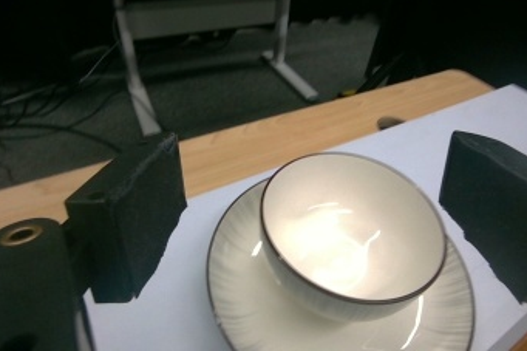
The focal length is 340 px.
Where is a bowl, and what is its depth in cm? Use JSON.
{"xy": [357, 207], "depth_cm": 25.6}
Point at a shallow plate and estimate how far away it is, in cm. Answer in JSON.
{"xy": [265, 322], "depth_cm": 21.9}
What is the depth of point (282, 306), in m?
0.23
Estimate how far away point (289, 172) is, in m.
0.24
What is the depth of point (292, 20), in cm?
231.6
